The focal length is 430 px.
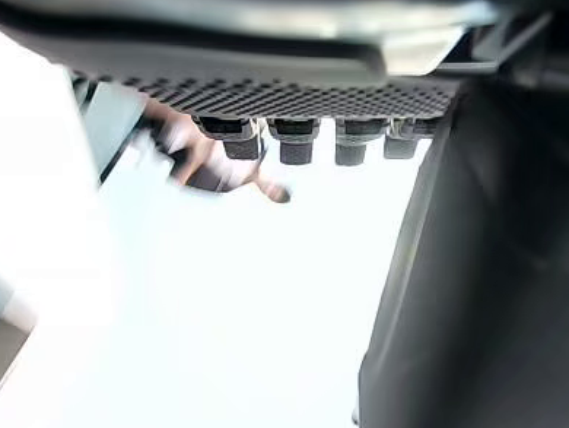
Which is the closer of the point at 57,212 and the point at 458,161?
the point at 458,161

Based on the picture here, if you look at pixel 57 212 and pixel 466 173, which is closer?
pixel 466 173

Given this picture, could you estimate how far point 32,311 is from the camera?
559 millimetres

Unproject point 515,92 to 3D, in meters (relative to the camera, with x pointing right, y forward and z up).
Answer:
(0.026, 0.047, 0.013)

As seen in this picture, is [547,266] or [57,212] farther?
[57,212]

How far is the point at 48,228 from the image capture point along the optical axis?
48.0cm

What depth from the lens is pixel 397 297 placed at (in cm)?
6.3

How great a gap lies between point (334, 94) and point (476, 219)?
0.106 ft

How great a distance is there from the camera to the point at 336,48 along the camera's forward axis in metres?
0.05

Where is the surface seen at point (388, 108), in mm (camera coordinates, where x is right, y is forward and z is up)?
(18, 74, 18)

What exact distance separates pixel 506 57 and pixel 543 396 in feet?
0.13

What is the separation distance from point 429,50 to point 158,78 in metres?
0.04

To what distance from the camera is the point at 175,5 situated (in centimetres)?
5.1

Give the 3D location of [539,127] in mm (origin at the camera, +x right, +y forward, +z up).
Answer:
(27, 44, 9)

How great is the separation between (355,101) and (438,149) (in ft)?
0.07

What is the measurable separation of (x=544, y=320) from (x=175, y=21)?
0.179ft

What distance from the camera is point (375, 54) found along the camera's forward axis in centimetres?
5.4

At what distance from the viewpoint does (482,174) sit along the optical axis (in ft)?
0.16

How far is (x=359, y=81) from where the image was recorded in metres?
0.06

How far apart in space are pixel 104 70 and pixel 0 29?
0.52 inches

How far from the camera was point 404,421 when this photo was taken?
58 mm
